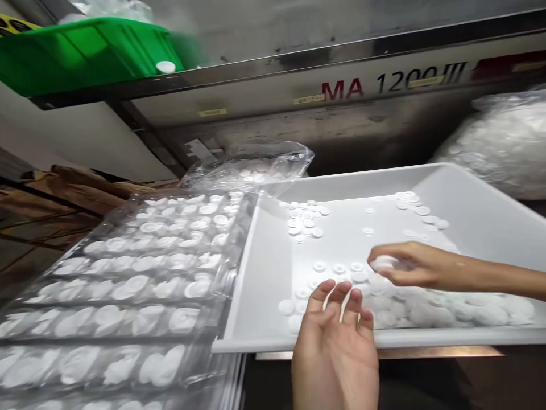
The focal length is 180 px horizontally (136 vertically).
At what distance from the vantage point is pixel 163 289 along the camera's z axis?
27.9cm

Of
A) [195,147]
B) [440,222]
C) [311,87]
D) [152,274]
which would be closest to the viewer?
[152,274]

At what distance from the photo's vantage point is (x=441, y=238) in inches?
12.96

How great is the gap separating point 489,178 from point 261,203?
0.51 metres

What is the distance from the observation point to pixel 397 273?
18.0 centimetres

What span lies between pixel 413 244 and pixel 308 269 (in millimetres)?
208

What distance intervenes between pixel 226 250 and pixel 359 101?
0.55 m

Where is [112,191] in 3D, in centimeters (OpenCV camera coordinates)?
(-101.3, -11.6, 132.3)

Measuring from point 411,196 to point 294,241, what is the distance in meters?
0.34

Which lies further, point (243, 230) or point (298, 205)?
point (298, 205)

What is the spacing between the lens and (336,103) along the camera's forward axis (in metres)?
0.44

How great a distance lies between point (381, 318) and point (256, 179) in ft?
1.42

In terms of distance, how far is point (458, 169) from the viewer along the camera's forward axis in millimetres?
349

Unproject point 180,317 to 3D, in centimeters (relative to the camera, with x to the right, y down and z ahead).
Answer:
(-11.4, 18.6, 24.7)

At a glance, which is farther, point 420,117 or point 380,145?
point 380,145

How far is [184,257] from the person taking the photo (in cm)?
31.9

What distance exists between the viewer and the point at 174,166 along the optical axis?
643 millimetres

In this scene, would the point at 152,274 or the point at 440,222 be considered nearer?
the point at 152,274

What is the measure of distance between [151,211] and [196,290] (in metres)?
0.28

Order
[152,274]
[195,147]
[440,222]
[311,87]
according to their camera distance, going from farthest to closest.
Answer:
1. [195,147]
2. [311,87]
3. [440,222]
4. [152,274]

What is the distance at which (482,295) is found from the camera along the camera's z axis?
0.24m

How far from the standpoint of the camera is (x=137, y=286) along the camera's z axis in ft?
0.95

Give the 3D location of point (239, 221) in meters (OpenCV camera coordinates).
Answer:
(-0.063, 0.043, 0.372)
